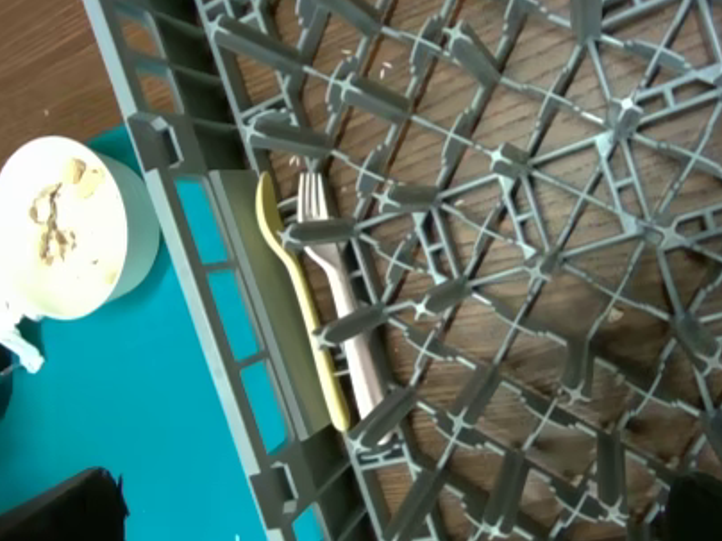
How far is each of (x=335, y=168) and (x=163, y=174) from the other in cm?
10.6

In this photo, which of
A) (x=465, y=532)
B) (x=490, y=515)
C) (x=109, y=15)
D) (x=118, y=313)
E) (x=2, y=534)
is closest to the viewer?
(x=2, y=534)

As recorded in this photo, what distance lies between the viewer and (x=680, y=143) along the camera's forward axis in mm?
282

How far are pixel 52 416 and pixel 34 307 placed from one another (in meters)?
0.116

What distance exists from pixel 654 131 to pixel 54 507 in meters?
0.299

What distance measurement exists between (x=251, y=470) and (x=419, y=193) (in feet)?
0.547

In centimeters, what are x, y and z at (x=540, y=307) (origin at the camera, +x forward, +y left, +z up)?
(32.0, -10.1, -2.1)

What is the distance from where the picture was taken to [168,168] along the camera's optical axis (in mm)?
302

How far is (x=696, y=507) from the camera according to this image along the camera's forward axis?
83 mm

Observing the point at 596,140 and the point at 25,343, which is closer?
the point at 596,140

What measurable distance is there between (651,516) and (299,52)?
0.327 m

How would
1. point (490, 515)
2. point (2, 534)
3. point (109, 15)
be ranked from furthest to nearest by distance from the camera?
point (109, 15)
point (490, 515)
point (2, 534)

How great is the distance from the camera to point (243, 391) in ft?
0.965

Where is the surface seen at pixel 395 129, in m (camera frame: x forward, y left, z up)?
(0.331, -0.020, 0.080)

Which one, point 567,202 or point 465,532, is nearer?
point 567,202

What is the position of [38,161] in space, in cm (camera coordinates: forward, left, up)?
(40.7, 21.9, 7.4)

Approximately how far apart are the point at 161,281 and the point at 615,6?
1.086 feet

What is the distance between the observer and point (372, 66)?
348 mm

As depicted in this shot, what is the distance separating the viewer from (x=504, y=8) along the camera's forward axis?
1.017 feet

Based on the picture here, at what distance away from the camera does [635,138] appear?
0.938ft

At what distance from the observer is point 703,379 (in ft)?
0.930

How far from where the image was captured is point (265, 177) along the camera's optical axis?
1.112 feet

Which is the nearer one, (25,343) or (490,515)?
(490,515)
